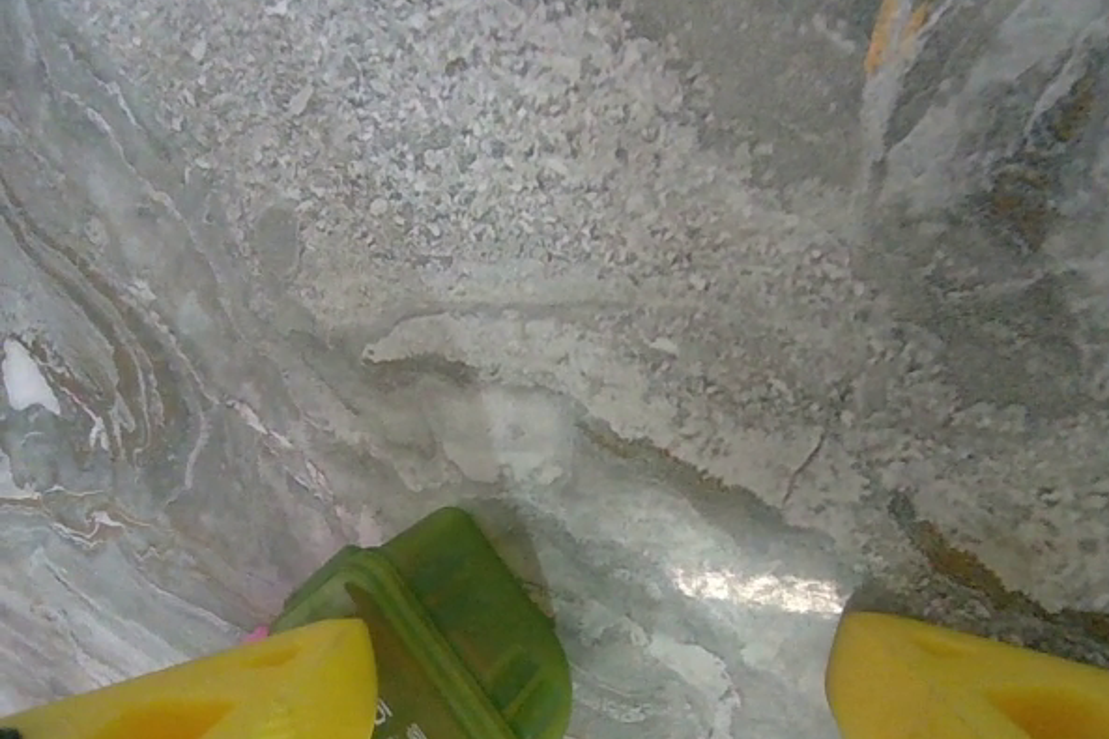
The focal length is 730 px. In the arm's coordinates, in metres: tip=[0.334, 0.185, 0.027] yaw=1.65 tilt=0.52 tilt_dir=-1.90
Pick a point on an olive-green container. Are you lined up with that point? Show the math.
Olive-green container: at (451, 663)
Where the gripper would land: (651, 599)
Offset right in the picture: about -0.019 m
Offset up in the picture: about -0.003 m
Picture right, in the arm's axes = (cos(yaw), sin(yaw)) = (cos(1.65), sin(1.65)) = (-0.079, 0.997)
Picture up, in the arm's axes = (-sin(yaw), cos(yaw)) = (-0.997, -0.079)
Move = offset right * picture right + offset up * picture up = -0.019 * (-0.079, 0.997) + (-0.003) * (-0.997, -0.079) = (0.004, -0.019) m
New position = tip + move = (0.334, 0.185) + (0.004, -0.019) = (0.338, 0.166) m
Length of the move = sqrt(0.004^2 + (-0.019)^2) = 0.019 m
Lined up (within 0.02 m)? 0.019 < 0.02, so yes
